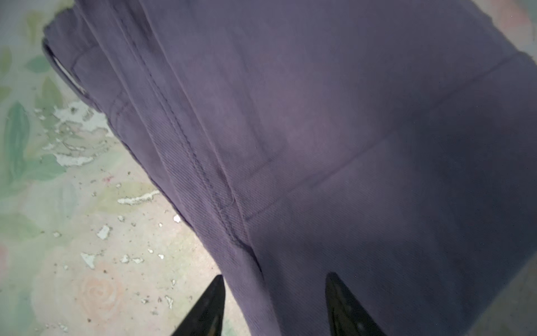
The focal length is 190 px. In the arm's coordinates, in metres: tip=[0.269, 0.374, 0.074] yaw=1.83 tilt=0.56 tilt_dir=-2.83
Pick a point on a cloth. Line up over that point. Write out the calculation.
Cloth: pixel (329, 130)
Going straight down, the gripper lands at: (272, 263)
Offset right in the image ≈ 0.039 m
Offset up in the image ≈ 0.084 m
Image right, in the arm's axes = (cos(yaw), sin(yaw)) = (cos(1.83), sin(1.83)) = (-0.256, 0.967)
Image up, in the arm's axes = (-sin(yaw), cos(yaw)) = (-0.967, -0.256)
Move = offset right · image right + offset up · image up = 0.039 · (-0.256, 0.967) + 0.084 · (-0.967, -0.256) = (-0.091, 0.016) m
Goal = tip + move = (0.269, 0.374) + (-0.091, 0.016) = (0.178, 0.390) m
Distance to move = √((-0.091)² + 0.016²) = 0.092 m
Lined up before the move (within 0.02 m)? 0.092 ≥ 0.02, so no
